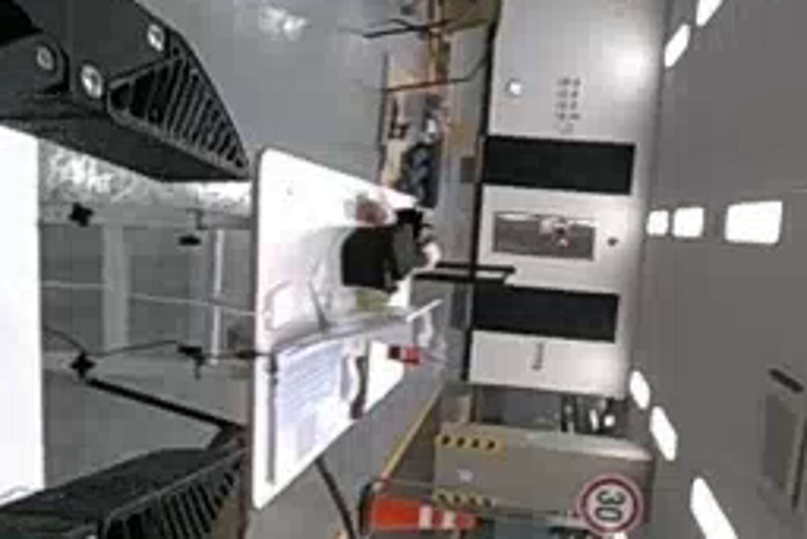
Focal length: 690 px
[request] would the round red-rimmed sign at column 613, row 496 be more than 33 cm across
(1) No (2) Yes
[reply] 2
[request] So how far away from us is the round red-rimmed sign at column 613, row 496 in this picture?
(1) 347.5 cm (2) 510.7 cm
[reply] 2
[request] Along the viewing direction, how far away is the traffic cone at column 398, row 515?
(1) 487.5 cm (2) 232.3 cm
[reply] 1
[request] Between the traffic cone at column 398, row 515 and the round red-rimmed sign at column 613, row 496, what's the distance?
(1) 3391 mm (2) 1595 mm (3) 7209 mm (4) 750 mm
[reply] 2
